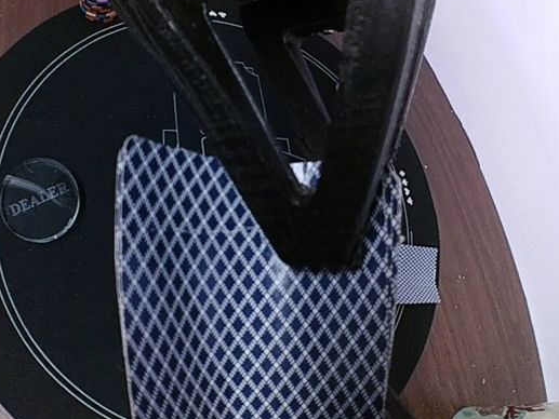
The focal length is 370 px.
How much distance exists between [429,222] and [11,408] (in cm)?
42.9

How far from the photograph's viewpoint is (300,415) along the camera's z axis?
2.57 inches

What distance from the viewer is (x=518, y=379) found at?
0.41 metres

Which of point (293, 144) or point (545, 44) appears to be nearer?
point (293, 144)

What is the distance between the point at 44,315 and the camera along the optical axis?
207 millimetres

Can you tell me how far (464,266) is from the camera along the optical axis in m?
0.41

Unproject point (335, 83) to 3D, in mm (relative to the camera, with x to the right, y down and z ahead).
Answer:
(64, -140, 392)

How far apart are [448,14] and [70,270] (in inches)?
23.25

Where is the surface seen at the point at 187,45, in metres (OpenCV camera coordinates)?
(-0.016, -0.029, 0.060)

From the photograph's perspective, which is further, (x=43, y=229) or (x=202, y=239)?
(x=43, y=229)

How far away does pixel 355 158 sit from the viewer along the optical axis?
0.06m

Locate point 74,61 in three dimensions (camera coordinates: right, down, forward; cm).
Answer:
(-17.7, -12.7, 26.4)

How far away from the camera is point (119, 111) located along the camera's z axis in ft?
0.89

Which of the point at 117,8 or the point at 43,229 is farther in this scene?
the point at 43,229

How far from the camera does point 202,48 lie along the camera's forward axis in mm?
62

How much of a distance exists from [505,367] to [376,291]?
0.48 metres

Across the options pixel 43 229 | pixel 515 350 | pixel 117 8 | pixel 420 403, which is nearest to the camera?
pixel 117 8

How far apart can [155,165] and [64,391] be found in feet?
0.73

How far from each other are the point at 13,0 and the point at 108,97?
0.533 feet

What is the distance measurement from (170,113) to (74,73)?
0.09 m

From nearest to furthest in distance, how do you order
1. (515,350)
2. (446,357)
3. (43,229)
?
(43,229) → (446,357) → (515,350)

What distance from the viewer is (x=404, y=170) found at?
402 mm

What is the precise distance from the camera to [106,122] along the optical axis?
26.5 cm
